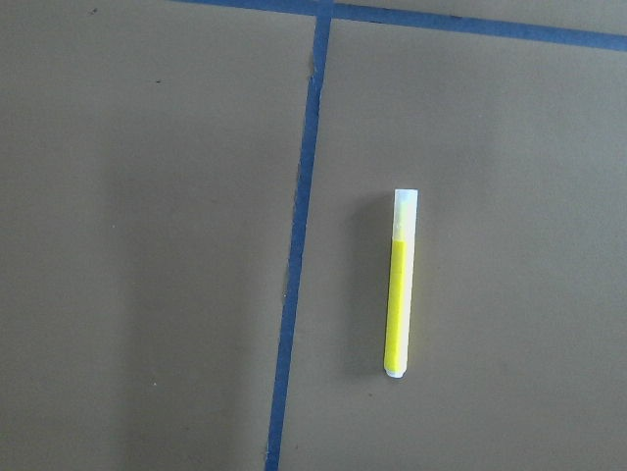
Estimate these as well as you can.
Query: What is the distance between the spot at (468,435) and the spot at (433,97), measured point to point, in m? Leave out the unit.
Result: 0.244
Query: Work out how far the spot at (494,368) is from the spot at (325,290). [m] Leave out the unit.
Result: 0.134
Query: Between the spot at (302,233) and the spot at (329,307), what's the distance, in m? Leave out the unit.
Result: 0.057
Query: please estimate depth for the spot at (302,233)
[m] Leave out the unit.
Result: 0.322
